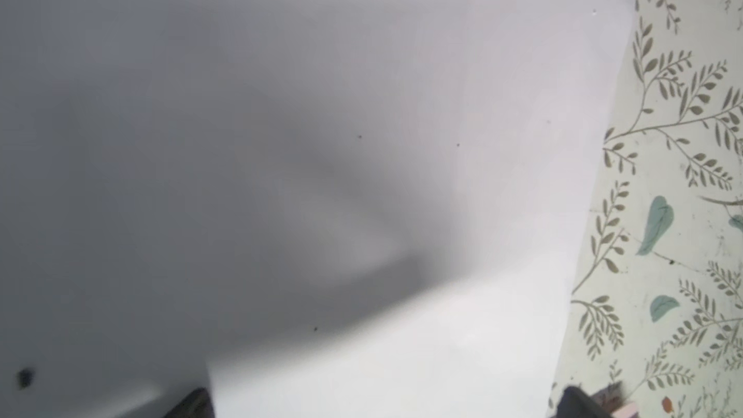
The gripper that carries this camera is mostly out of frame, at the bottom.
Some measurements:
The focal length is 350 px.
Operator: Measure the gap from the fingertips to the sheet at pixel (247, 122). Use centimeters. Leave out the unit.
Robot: 8.3
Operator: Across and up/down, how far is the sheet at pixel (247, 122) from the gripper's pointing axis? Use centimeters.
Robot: left: 3.8, up: 6.3
